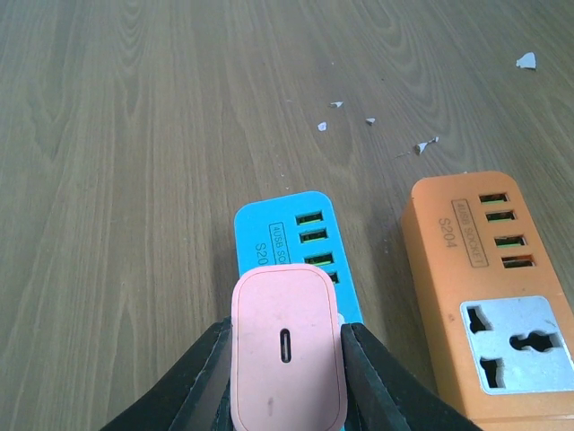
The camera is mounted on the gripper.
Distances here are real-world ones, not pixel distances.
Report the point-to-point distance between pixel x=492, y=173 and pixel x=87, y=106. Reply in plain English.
About 11.1 inches, straight-line.
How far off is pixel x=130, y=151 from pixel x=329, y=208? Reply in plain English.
It's about 6.1 inches.
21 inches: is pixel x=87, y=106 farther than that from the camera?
No.
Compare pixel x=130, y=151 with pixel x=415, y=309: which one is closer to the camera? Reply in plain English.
That's pixel x=415, y=309.
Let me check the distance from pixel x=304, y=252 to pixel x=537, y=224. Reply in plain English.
My estimate is 5.0 inches.
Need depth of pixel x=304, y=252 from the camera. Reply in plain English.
Estimated at 6.3 inches.
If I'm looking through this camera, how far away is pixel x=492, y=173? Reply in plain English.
6.5 inches or so.
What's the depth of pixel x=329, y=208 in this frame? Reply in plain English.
Approximately 6.6 inches.
